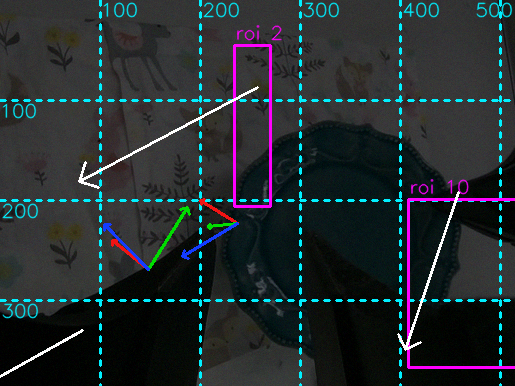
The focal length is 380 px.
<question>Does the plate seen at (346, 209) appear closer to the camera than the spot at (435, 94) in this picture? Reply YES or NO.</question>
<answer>YES</answer>
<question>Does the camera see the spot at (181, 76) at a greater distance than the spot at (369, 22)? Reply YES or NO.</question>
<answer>NO</answer>
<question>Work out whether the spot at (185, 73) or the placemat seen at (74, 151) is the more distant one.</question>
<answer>the spot at (185, 73)</answer>
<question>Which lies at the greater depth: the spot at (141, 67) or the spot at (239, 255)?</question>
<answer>the spot at (141, 67)</answer>
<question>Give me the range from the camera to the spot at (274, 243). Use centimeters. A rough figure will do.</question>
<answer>approximately 33 cm</answer>
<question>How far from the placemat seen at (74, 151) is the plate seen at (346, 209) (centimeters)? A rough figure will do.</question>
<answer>approximately 25 cm</answer>
